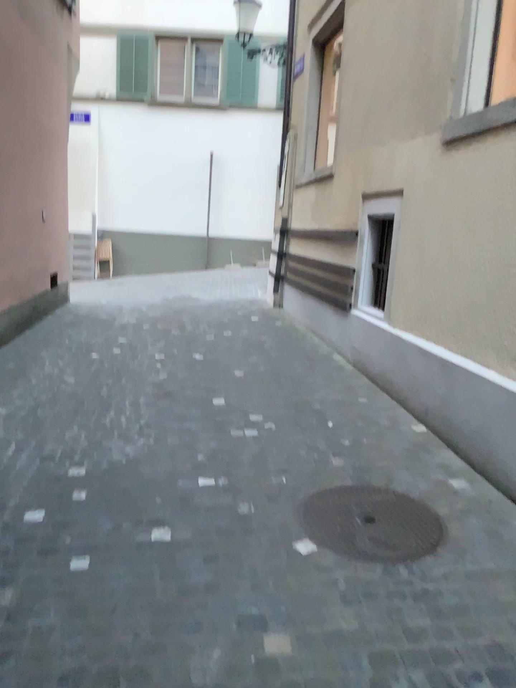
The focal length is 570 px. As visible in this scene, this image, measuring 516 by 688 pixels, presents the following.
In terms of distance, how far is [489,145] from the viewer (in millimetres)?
3391

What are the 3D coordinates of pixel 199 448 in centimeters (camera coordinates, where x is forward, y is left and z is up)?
(371, 38, -73)

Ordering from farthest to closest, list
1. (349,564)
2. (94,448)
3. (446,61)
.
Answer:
(446,61) > (94,448) > (349,564)

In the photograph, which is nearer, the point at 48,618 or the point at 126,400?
the point at 48,618

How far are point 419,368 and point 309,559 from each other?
6.91ft

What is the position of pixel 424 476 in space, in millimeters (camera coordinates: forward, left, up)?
(3363, -988, -821)

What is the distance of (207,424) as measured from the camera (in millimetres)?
4145

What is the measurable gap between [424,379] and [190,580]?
2.42 metres

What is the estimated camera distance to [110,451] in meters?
3.62

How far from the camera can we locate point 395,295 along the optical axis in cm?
476

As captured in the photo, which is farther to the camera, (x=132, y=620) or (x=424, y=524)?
(x=424, y=524)

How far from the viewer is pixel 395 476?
11.0 feet

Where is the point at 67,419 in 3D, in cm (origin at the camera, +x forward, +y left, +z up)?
(415, 138, -60)

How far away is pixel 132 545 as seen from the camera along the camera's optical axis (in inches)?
101

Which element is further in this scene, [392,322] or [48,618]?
[392,322]

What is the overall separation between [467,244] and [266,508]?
206 cm

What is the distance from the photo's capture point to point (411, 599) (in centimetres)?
224

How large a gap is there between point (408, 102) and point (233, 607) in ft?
12.5

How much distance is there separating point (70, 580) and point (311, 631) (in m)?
1.00

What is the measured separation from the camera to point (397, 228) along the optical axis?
15.5 ft

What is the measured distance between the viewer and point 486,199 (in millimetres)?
3418

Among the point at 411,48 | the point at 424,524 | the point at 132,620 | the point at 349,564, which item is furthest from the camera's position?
the point at 411,48

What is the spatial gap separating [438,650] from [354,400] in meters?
2.84
